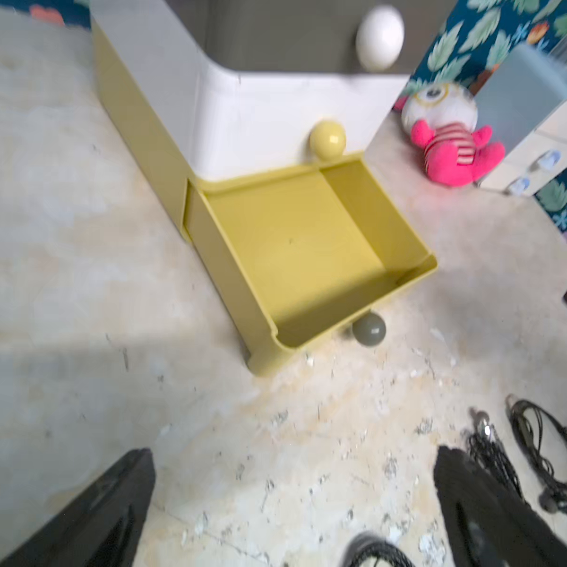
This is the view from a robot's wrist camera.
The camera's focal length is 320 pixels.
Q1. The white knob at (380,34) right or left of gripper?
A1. right

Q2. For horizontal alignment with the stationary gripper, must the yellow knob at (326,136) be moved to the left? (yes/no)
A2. yes

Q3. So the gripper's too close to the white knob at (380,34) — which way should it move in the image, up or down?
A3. down

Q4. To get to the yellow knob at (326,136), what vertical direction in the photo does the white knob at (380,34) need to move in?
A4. down

